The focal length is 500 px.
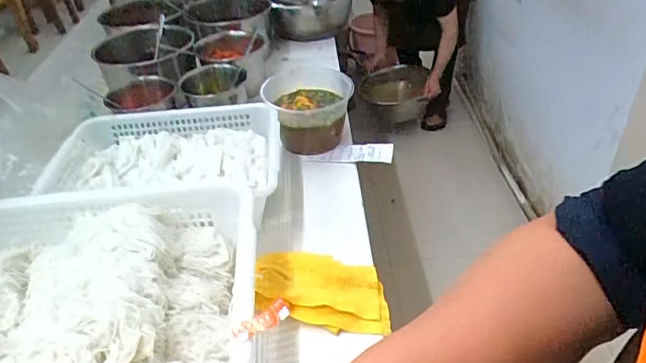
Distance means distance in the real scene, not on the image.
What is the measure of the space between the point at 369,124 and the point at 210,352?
211.2cm

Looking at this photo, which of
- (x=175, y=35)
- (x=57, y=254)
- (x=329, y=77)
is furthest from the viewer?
(x=175, y=35)

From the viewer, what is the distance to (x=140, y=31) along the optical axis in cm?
114.5

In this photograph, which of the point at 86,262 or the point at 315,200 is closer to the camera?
the point at 86,262

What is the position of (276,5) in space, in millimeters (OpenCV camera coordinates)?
(-123, -469, 1321)

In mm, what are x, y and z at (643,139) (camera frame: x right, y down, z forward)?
(321, -42, 496)

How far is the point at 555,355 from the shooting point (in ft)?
0.983

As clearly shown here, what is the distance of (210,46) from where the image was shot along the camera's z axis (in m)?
1.172

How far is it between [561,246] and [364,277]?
0.390m

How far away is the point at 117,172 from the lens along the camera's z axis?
32.54 inches

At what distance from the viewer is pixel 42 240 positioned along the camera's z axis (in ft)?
2.232

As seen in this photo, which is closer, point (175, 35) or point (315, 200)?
point (315, 200)

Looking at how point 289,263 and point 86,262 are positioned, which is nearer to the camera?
point 86,262

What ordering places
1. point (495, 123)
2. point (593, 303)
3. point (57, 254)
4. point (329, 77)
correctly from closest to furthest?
point (593, 303)
point (57, 254)
point (329, 77)
point (495, 123)

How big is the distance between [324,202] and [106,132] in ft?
1.400

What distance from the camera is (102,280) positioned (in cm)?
54.9

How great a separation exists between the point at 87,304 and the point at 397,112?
215.7 centimetres

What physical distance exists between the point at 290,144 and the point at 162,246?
0.362m

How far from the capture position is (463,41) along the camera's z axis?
2097mm

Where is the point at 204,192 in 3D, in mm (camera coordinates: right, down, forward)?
(-156, 15, 652)

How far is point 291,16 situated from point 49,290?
943 mm

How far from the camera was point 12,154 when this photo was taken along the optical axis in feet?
2.846

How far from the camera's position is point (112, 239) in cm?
60.7
